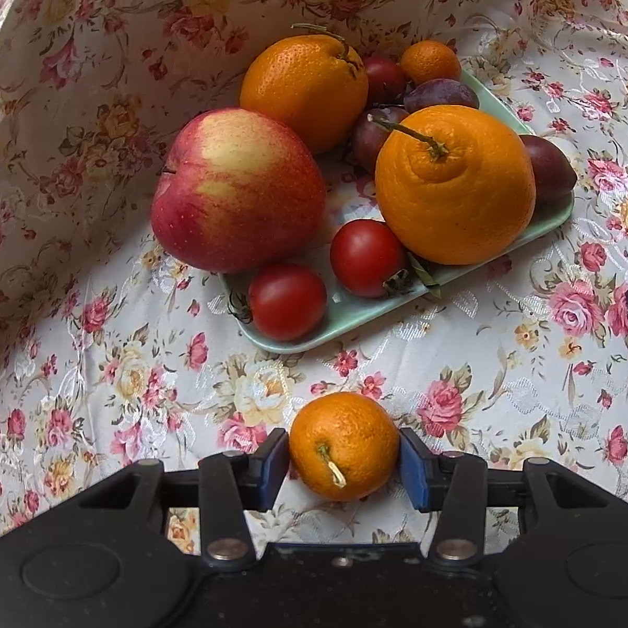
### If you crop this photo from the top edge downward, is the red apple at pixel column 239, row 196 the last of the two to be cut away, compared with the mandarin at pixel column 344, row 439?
no

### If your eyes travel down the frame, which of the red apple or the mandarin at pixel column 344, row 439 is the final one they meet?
the mandarin

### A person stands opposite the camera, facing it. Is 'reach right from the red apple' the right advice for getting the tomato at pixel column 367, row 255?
no

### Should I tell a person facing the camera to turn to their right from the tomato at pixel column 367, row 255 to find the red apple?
yes

